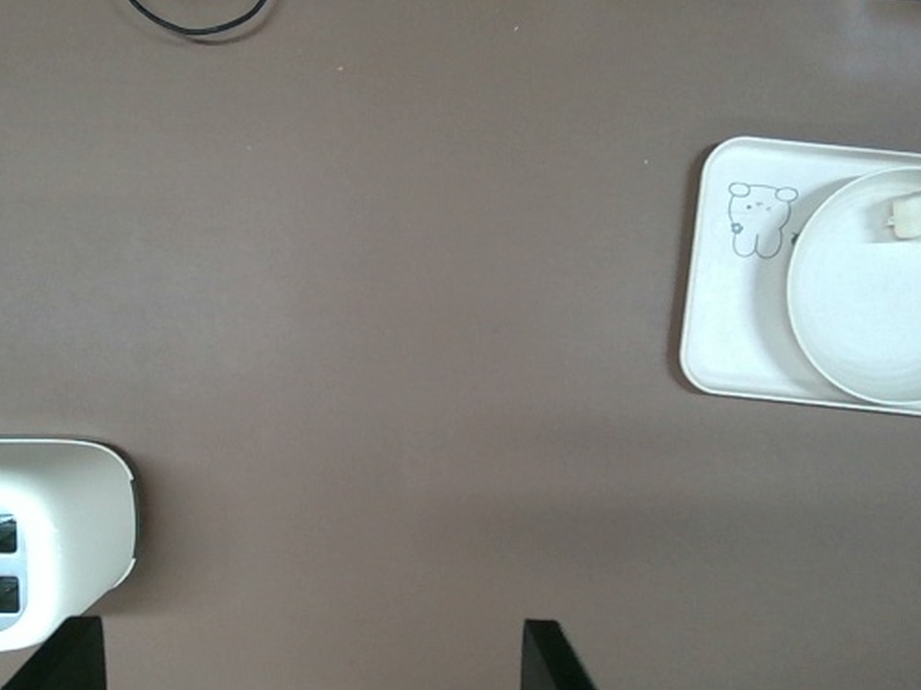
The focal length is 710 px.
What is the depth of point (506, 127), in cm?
61.7
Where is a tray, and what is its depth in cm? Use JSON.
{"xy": [727, 324], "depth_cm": 61.8}
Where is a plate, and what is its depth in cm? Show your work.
Pixel: (865, 304)
Edges: (861, 178), (861, 398)
Size in pixels = 398 - 178 = 220 px
Real size: about 19.0 cm
Depth = focal length * real size / size in pixels = 710 * 19.0 / 220 = 61.3 cm
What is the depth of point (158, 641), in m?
0.65
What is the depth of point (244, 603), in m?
0.64
